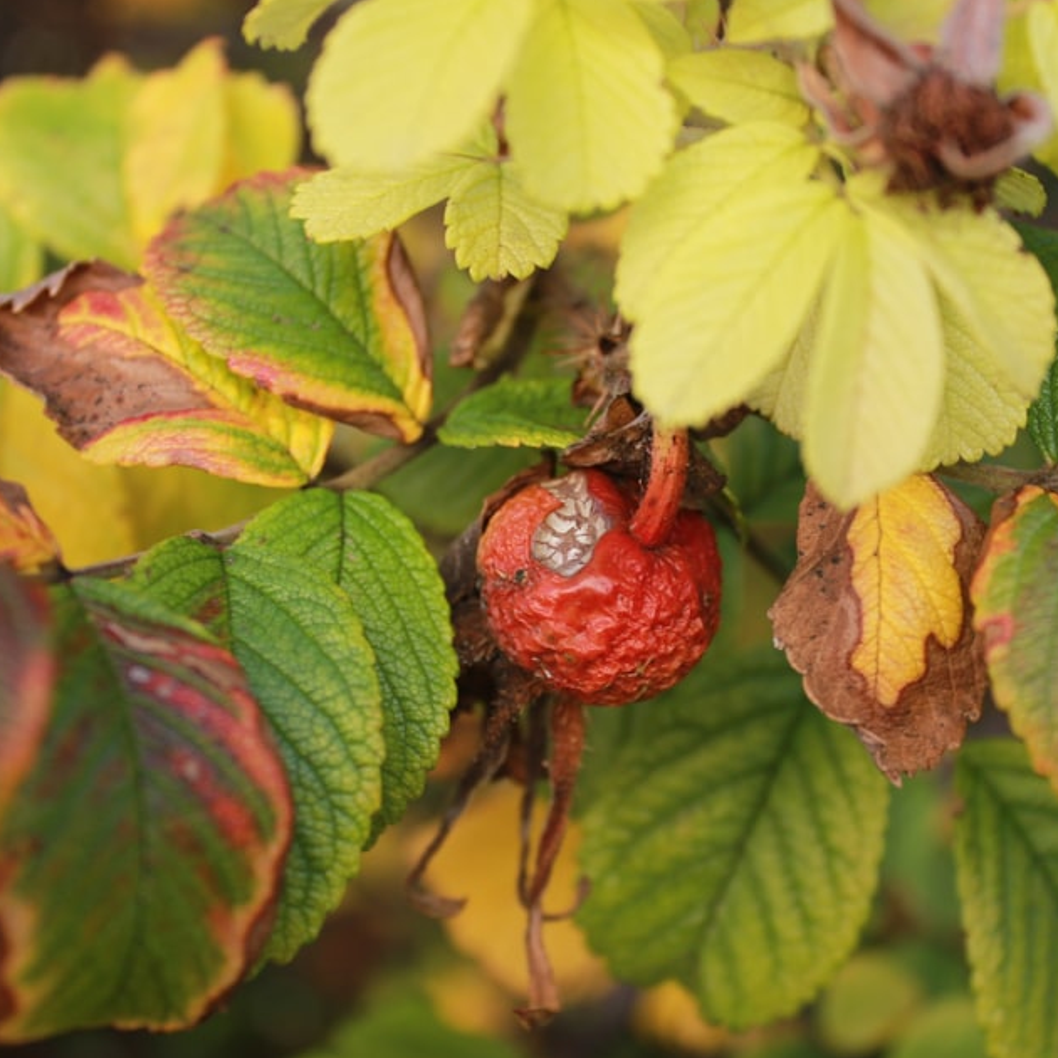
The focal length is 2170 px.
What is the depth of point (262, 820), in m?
0.185
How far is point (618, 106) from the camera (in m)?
0.182
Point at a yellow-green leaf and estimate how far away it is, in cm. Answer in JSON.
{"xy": [733, 298], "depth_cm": 17.4}
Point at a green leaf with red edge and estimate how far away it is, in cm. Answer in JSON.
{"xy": [130, 832], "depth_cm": 18.1}
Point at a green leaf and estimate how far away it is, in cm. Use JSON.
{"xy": [294, 697], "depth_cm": 19.7}
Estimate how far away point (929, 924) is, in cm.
34.6
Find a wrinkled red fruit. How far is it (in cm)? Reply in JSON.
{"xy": [598, 590], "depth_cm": 20.5}
